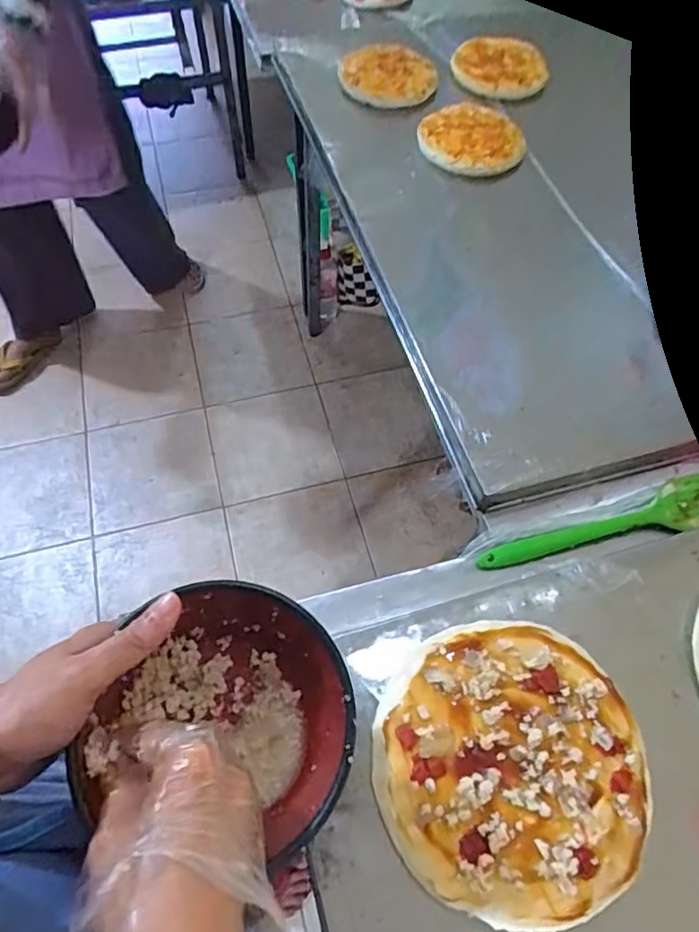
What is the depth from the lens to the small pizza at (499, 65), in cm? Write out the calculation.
Edge pixels: (450, 67), (549, 71)
Physical size across the view ≈ 15.1 cm
Size in pixels = √((549 − 450)² + (71 − 67)²) = 99 px
Focal length ≈ 600 px
Depth = focal length × physical size ÷ size in pixels = 600 × 15.1 ÷ 99 = 91.5 cm
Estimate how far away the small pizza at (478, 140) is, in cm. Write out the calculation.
Edge pixels: (417, 140), (525, 140)
Physical size across the view ≈ 15.0 cm
Size in pixels = 525 − 417 = 108 px
Depth = focal length × physical size ÷ size in pixels = 600 × 15.0 ÷ 108 = 83.3 cm
